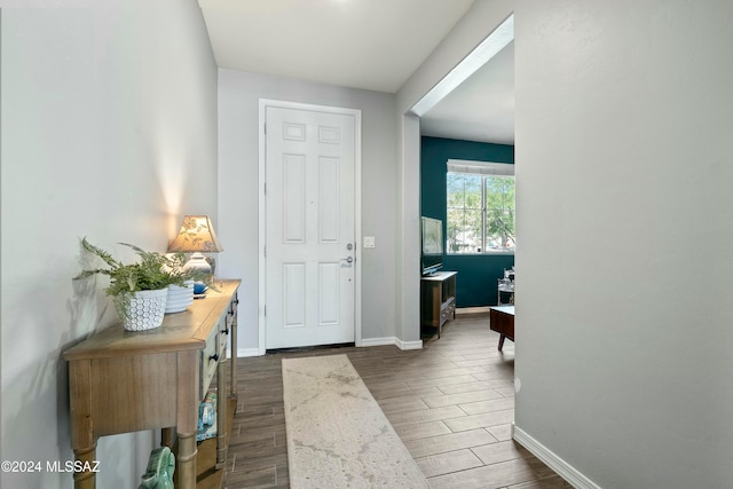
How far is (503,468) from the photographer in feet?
5.51

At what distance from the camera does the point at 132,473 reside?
1.28 metres

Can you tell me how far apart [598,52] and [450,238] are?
4093 millimetres

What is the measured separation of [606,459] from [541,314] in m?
0.64

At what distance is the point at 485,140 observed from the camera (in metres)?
5.43

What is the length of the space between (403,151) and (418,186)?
0.39 m

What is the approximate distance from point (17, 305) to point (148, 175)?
0.88 meters

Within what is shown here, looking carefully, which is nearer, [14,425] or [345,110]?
[14,425]

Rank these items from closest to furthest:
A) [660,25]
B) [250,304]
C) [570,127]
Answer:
[660,25] < [570,127] < [250,304]

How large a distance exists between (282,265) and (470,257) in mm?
3229

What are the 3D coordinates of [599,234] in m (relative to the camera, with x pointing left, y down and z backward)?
(-0.97, -0.04, -1.42)

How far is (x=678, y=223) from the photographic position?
3.72 ft

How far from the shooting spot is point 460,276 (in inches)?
214

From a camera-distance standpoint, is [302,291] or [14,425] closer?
[14,425]

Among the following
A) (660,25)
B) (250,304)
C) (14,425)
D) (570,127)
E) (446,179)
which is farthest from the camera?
(446,179)

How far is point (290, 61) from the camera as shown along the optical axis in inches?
122

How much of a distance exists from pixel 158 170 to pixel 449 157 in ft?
14.8

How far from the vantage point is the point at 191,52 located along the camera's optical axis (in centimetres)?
218

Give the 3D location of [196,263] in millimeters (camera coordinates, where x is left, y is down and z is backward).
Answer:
(891, 102, -1776)

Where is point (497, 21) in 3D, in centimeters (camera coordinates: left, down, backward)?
(-79, -135, -205)

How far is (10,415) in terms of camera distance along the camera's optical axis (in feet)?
2.20

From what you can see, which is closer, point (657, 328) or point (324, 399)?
point (657, 328)

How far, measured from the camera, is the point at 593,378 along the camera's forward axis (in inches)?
57.0
